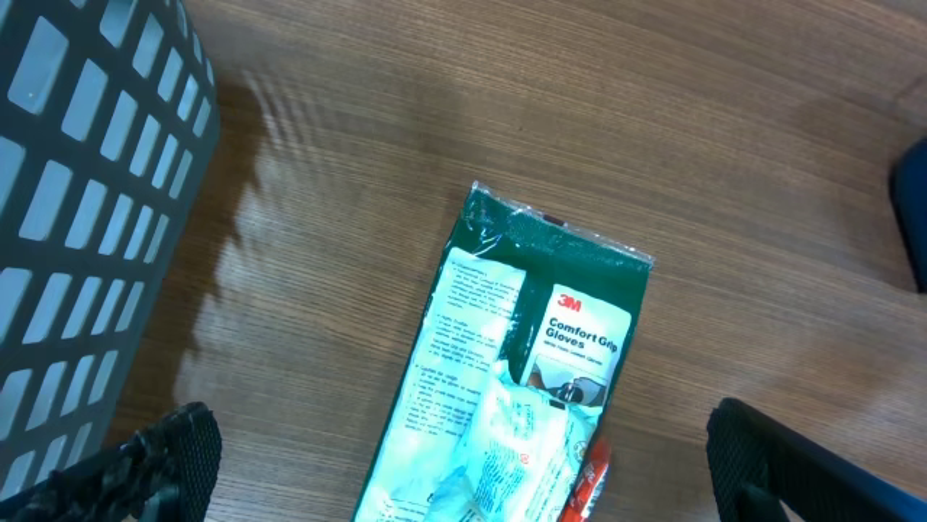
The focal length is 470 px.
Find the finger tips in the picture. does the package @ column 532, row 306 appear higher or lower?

higher

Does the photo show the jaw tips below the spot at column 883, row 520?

no

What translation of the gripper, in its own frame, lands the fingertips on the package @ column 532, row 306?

right by 4.3 centimetres, down by 8.5 centimetres, forward by 18.6 centimetres

